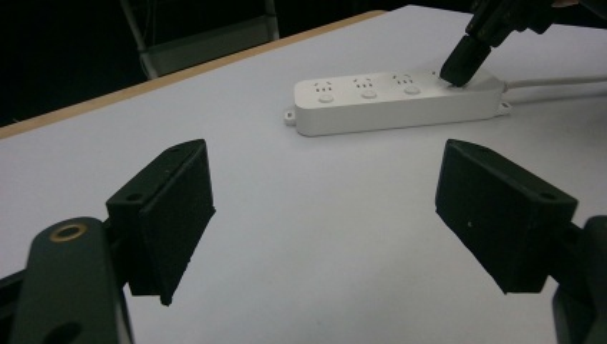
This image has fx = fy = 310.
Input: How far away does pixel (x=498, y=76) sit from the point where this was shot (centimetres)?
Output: 38.2 cm.
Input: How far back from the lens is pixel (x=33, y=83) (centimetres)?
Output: 141.2 cm.
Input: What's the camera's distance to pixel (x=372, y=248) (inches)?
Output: 7.9 in.
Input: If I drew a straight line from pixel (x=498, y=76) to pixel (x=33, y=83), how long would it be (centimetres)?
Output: 182.4 cm.
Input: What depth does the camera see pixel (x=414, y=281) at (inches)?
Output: 7.1 in.
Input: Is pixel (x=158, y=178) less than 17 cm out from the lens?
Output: Yep.
